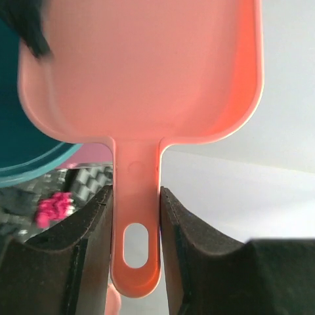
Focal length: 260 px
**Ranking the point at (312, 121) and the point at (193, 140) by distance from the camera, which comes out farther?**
The point at (312, 121)

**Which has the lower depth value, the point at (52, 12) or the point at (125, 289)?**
The point at (125, 289)

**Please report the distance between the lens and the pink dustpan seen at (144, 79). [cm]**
Approx. 16.0 cm

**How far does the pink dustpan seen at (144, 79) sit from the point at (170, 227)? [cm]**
Approx. 10.5 cm

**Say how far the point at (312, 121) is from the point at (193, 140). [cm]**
Approx. 82.6 cm

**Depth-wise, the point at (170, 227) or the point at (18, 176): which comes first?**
The point at (170, 227)

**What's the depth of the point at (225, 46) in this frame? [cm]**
Approx. 16.4 cm

